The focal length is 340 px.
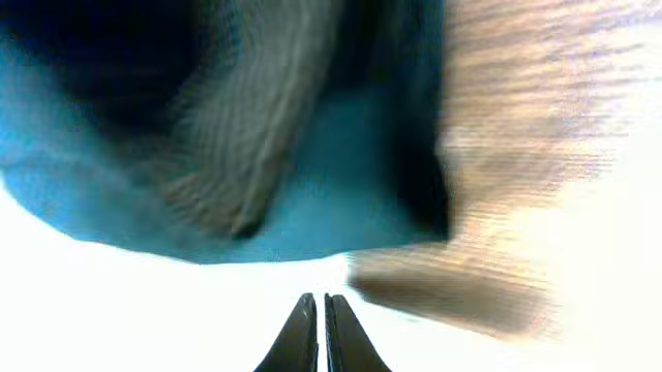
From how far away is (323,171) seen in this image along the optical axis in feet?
0.312

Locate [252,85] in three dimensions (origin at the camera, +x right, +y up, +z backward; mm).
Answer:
(-22, 29, -98)

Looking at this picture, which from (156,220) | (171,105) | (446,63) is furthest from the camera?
(156,220)

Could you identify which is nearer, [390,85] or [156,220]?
[390,85]

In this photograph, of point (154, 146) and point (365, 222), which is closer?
point (365, 222)

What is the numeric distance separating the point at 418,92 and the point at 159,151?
0.327ft

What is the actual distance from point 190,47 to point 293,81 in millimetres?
41

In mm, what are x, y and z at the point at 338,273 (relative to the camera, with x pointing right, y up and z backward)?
(3, -27, -102)

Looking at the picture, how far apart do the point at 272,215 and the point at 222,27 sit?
59 mm

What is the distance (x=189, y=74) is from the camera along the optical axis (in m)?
0.110

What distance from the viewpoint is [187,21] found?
0.102 meters

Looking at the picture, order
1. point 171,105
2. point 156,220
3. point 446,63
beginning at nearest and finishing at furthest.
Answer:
point 446,63, point 171,105, point 156,220

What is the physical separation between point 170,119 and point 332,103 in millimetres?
67

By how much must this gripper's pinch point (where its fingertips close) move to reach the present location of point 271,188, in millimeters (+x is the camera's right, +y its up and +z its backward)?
(-18, 34, -12)

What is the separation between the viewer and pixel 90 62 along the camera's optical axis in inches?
4.82

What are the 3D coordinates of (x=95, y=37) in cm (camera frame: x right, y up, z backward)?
(-8.2, 5.2, -11.8)

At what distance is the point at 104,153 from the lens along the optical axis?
137 mm

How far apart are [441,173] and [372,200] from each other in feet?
0.067

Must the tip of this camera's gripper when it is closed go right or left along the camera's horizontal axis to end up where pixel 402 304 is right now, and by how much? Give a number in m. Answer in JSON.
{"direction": "right", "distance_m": 0.021}

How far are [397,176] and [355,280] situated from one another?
0.036 m

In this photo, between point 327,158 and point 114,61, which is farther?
point 114,61

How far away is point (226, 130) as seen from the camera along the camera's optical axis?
0.109 metres

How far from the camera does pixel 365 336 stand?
6.7 cm

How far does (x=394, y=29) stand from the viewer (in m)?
0.074

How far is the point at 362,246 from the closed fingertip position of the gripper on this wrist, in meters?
0.020

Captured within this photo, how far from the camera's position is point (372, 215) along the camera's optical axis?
0.302 feet

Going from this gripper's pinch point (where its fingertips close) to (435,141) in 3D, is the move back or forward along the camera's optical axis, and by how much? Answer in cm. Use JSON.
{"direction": "back", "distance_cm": 1.8}
